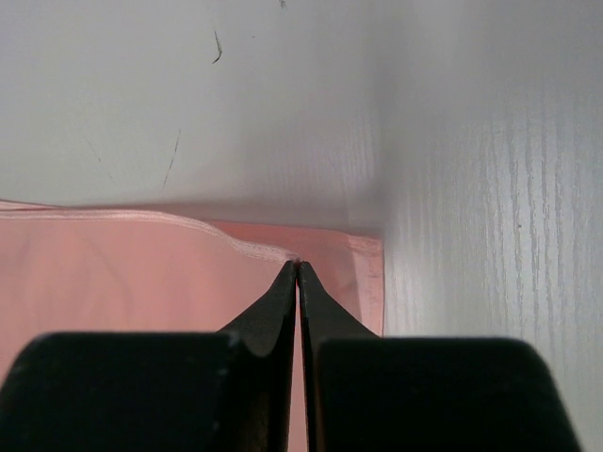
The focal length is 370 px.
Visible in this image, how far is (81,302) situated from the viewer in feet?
0.886

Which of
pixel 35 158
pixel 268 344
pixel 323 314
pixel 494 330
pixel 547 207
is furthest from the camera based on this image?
pixel 35 158

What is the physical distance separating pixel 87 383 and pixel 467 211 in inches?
6.80

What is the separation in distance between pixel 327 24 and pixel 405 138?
2.65 inches

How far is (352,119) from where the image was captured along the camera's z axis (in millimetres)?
181

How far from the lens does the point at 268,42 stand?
0.616ft

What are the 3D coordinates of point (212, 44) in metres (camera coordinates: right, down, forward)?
(-0.049, -0.099, 0.199)

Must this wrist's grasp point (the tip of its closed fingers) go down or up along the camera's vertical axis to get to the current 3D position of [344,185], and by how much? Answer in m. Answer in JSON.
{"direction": "up", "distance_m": 0.039}

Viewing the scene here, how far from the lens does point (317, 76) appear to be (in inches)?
7.20

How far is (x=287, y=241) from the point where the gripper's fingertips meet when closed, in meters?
0.057

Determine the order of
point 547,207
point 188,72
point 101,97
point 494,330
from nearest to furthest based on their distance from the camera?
point 547,207 < point 494,330 < point 188,72 < point 101,97

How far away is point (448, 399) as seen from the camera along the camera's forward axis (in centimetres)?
3.0

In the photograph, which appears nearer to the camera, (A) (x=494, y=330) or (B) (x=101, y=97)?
(A) (x=494, y=330)

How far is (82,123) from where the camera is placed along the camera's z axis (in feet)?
0.798

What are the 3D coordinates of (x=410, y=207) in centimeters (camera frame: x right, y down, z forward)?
(5.3, -0.9, 18.1)

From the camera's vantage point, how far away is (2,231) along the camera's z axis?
0.910 ft

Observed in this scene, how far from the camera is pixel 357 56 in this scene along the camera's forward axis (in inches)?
6.87

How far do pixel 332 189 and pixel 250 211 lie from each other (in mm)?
51

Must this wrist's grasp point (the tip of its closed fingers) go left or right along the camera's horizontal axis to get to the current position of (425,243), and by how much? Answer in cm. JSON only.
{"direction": "right", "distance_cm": 6.4}

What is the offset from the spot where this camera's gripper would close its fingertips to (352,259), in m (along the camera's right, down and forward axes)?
(0.030, 0.000, 0.049)

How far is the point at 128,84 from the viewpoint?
22.3 cm

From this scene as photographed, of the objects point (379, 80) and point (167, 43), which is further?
point (167, 43)

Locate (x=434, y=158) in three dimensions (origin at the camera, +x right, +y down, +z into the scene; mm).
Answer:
(62, -32, 172)

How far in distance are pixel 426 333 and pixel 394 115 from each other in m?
0.114

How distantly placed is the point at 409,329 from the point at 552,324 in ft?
0.218

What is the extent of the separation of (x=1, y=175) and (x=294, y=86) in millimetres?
250

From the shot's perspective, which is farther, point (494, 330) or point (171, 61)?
point (171, 61)
